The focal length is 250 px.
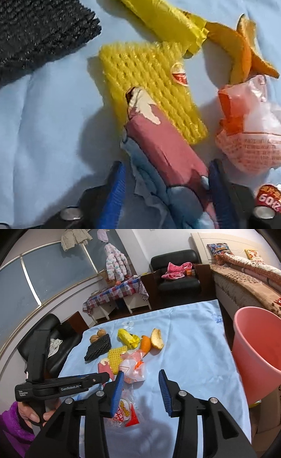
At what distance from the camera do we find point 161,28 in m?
0.187

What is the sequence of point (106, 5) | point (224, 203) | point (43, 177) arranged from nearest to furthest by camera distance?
1. point (224, 203)
2. point (43, 177)
3. point (106, 5)

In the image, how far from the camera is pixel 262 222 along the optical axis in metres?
0.069

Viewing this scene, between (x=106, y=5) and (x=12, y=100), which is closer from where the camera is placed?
(x=12, y=100)

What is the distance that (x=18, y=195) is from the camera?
0.395 ft

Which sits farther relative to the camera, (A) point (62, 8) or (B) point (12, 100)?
(A) point (62, 8)

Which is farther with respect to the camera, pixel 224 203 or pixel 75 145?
pixel 75 145

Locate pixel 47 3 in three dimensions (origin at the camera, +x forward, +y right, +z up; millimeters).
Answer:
(167, -73, 83)

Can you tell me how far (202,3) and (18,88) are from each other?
0.195 m

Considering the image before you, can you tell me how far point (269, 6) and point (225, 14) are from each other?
0.085 metres

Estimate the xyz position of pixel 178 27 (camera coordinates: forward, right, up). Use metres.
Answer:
(0.181, 0.028, 0.067)

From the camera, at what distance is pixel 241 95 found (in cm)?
14.3

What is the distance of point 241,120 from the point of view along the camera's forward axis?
13.6cm

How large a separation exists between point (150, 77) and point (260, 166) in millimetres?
90

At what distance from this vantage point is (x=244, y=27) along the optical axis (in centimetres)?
20.5

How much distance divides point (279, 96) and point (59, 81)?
0.184m

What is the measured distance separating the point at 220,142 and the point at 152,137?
0.050 meters

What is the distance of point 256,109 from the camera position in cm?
13.6

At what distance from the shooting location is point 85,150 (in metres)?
0.142

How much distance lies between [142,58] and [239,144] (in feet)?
0.280

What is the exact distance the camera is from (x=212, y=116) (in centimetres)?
17.4

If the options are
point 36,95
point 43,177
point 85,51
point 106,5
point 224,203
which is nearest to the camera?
point 224,203

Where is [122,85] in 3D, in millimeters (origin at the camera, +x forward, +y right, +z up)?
(157, -11, 18)
